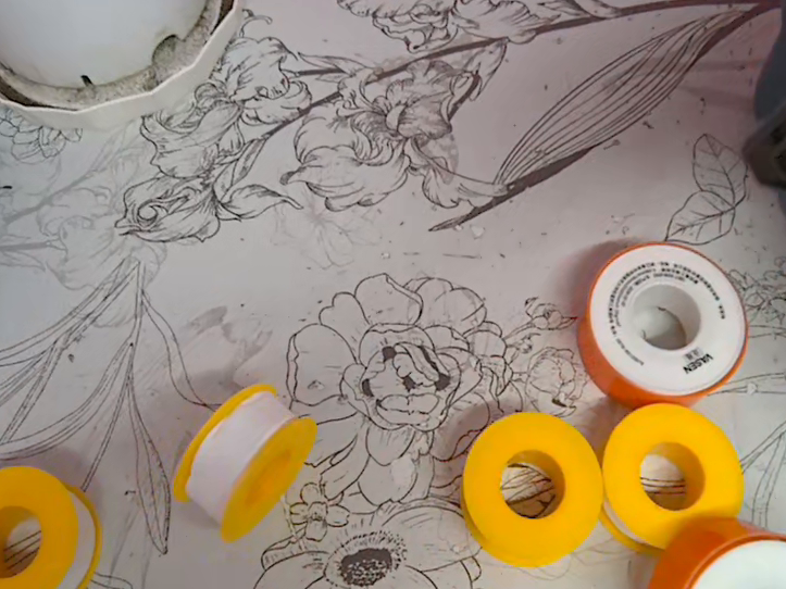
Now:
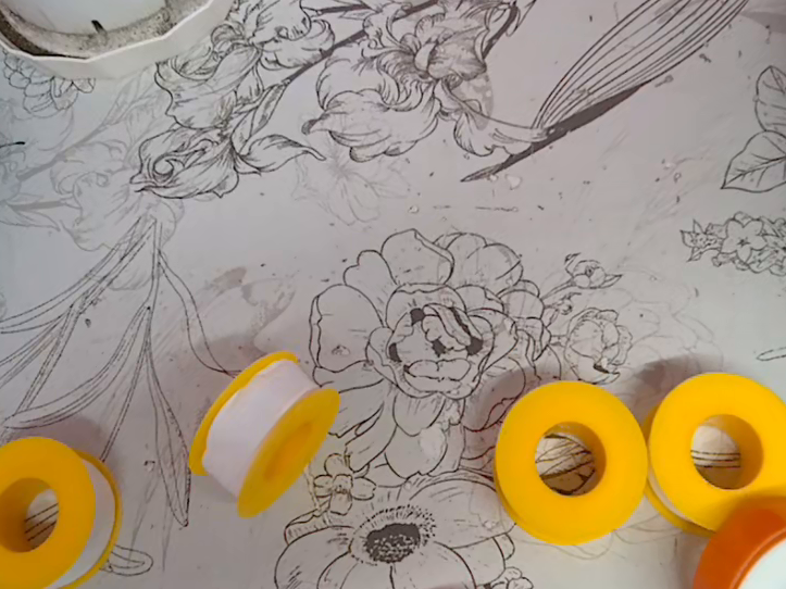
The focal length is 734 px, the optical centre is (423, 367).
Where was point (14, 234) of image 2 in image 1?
[0, 273]
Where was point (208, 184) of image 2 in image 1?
[190, 229]
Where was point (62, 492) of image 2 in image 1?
[45, 520]
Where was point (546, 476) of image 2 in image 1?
[510, 502]
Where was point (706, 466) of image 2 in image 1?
[654, 492]
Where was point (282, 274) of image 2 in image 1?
[260, 314]
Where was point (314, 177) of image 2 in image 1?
[292, 224]
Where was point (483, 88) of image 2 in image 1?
[448, 147]
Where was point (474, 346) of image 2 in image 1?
[442, 381]
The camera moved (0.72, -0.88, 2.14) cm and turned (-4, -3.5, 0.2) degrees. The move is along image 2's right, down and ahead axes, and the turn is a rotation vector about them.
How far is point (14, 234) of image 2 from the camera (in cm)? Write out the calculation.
Same point in image 1: (0, 273)
Lens distortion: small, but non-square pixels can throw off triangulation
Depth by eye ~ 35.1 cm
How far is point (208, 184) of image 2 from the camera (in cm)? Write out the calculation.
Same point in image 1: (190, 229)
Lens distortion: small, but non-square pixels can throw off triangulation
Depth by eye ~ 35.1 cm
